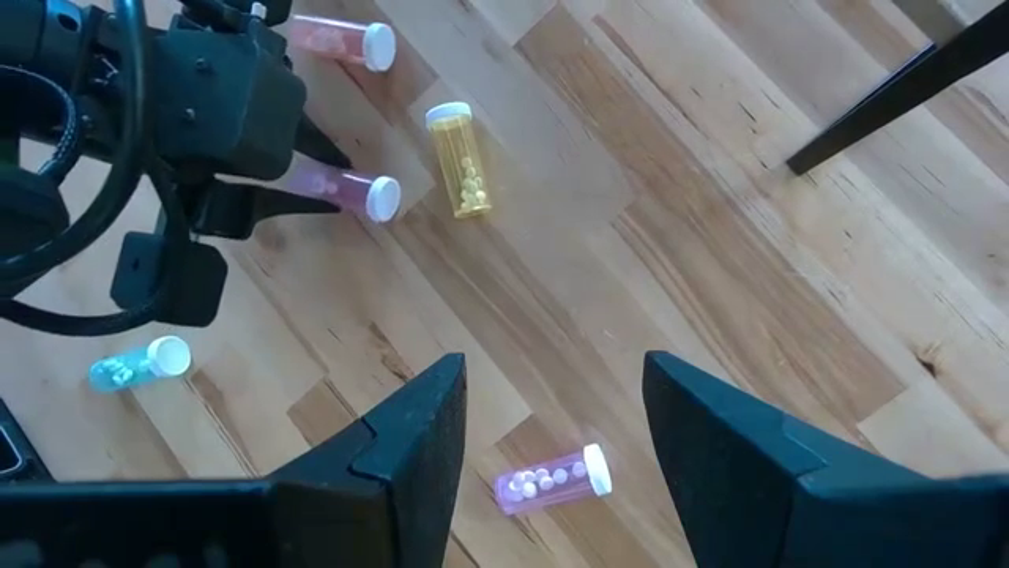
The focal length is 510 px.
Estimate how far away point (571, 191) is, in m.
0.30
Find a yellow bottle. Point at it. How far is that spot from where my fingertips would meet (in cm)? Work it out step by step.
Where the fingertips would meet: at (564, 370), depth ~ 10.9 cm
Yellow bottle: at (457, 158), depth ~ 30.8 cm
Forward = object depth - fingertip depth = 30.8 - 10.9 = 19.9 cm
Right of the fingertips ~ -4.5 cm
Down from the fingertips ~ -9.4 cm
Total distance = sqrt(forward**2 + right**2 + down**2) = sqrt(19.9**2 + (-4.5)**2 + (-9.4)**2) = 22.5 cm
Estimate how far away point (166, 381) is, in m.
0.35
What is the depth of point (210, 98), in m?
0.20
